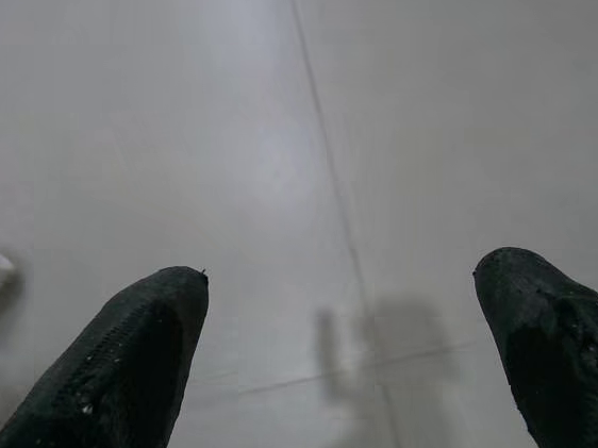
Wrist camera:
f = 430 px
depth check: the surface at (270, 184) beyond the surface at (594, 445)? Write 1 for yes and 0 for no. 1
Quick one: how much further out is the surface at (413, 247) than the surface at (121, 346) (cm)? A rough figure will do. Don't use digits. thirty-three centimetres
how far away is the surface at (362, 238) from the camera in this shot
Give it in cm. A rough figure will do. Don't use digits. forty-one centimetres
